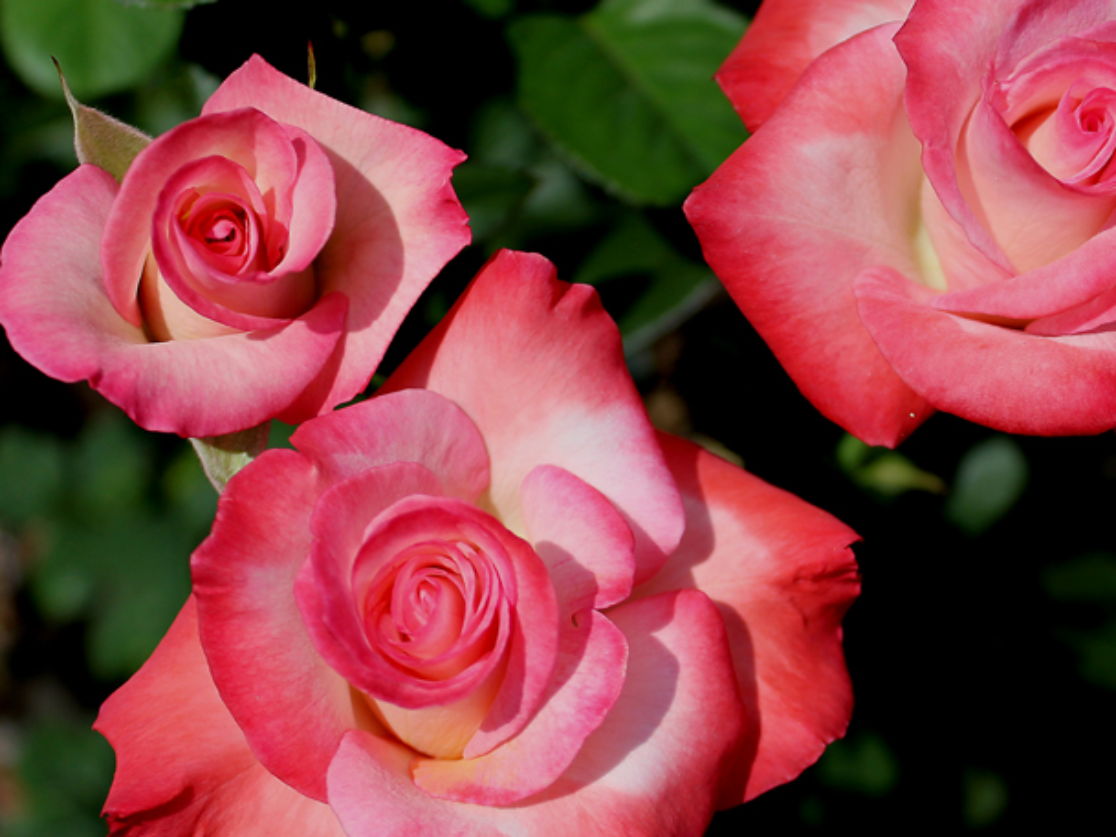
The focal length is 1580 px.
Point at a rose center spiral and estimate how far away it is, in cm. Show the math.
Position in the image: (435, 608)
Opposite edges: (367, 640), (499, 577)
Size in the image = √((499 - 367)² + (640 - 577)²) = 146 px
Physical size ≈ 2.0 cm
Depth = focal length · physical size / size in the image = 1580 · 2.0 / 146 = 21.6 cm
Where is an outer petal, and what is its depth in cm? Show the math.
Position in the image: (823, 231)
Opposite edges: (827, 52), (831, 418)
Size in the image = √((831 - 827)² + (418 - 52)²) = 366 px
Physical size ≈ 5.6 cm
Depth = focal length · physical size / size in the image = 1580 · 5.6 / 366 = 24.2 cm
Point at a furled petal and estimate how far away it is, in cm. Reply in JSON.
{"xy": [1076, 363], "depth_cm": 23.0}
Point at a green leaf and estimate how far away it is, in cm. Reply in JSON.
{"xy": [634, 83], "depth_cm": 32.2}
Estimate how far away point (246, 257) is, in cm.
22.7
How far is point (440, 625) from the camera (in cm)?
22.0
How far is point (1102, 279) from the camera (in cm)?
22.9
